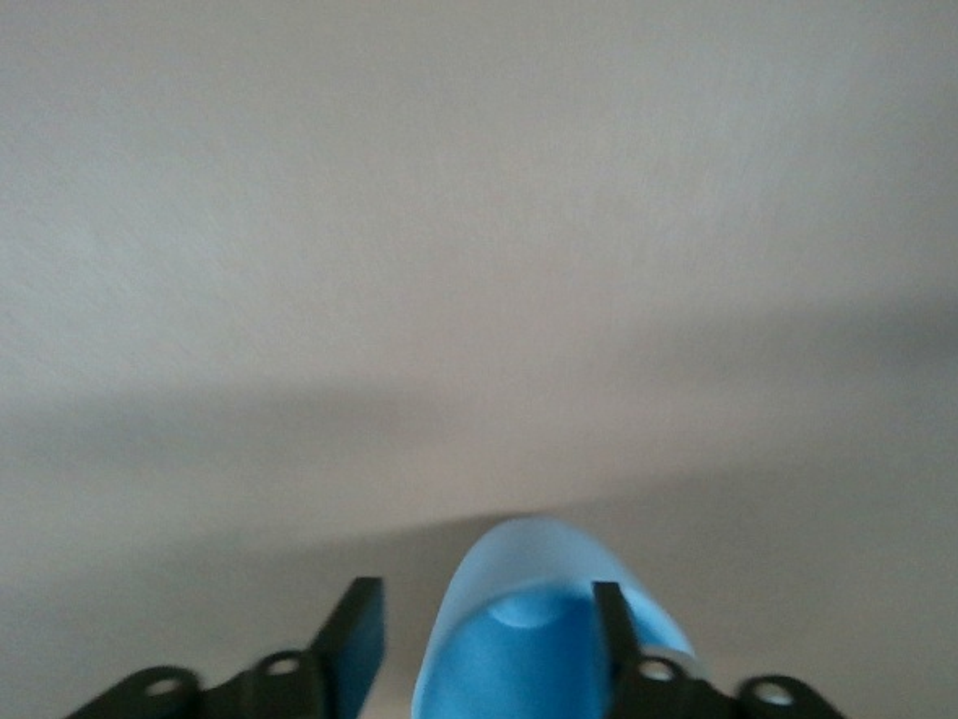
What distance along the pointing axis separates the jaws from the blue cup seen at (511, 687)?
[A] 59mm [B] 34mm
[A] 59mm

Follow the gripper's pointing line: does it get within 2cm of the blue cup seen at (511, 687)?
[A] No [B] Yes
[A] No

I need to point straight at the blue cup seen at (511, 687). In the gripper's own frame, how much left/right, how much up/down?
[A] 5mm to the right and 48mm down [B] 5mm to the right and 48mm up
[A] 5mm to the right and 48mm down

